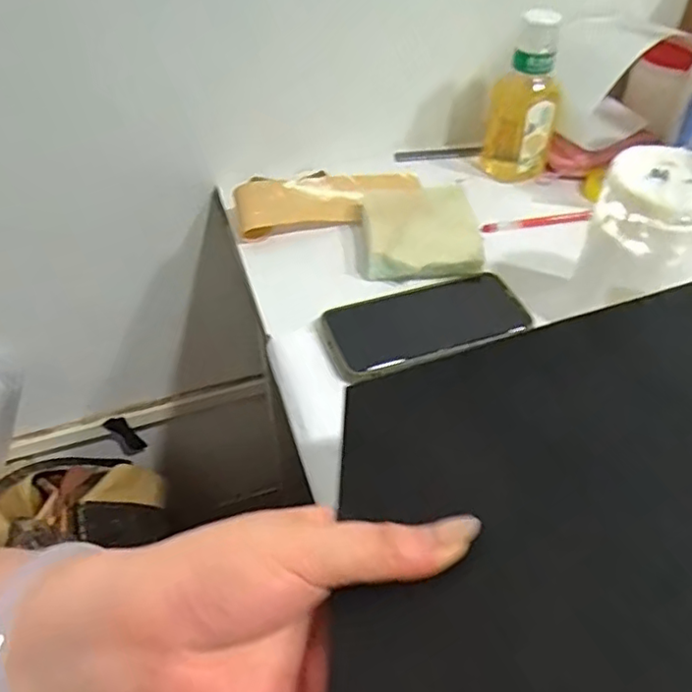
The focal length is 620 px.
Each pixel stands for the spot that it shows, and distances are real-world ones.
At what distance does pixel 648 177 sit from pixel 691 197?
0.034 m

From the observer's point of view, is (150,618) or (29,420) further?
(29,420)

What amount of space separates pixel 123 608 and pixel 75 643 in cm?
2.4

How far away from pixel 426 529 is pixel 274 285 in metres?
0.450

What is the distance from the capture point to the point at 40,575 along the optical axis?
260 millimetres

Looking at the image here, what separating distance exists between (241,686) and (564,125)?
1.986ft

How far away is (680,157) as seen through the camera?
448mm

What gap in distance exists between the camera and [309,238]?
2.036 ft

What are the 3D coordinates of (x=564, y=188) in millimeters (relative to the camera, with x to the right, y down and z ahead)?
(237, -171, 676)

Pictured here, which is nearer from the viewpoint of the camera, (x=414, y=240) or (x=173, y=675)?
(x=173, y=675)

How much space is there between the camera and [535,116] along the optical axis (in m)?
0.622

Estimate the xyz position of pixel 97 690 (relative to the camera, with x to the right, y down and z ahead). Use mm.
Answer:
(-92, 127, 231)

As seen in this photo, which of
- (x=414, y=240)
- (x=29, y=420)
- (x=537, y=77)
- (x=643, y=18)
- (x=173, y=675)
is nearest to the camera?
(x=173, y=675)

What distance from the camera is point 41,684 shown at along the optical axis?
0.238 metres

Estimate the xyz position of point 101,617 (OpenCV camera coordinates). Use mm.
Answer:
(-94, 104, 239)

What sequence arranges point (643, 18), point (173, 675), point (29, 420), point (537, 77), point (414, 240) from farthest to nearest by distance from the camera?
point (29, 420) > point (643, 18) > point (537, 77) > point (414, 240) > point (173, 675)

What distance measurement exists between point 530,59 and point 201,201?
0.358m

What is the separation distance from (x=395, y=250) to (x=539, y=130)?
0.739 feet

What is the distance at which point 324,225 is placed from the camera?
61.5 centimetres

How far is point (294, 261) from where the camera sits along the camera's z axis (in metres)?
0.637

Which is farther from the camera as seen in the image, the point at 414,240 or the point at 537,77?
the point at 537,77

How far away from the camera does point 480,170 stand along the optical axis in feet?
2.282

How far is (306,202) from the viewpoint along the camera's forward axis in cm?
60.7
